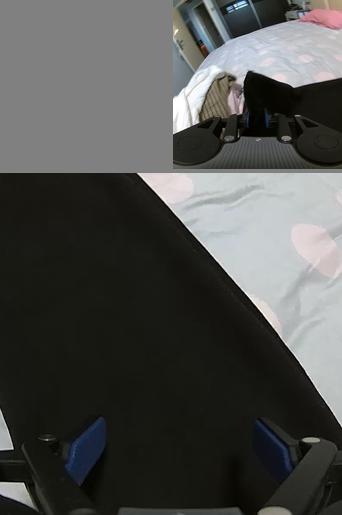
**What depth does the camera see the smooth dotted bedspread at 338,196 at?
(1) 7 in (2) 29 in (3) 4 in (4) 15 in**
4

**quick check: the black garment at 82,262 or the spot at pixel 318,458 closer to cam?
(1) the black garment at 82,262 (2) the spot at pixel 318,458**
2

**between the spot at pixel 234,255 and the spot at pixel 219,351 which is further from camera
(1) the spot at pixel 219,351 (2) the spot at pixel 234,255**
2

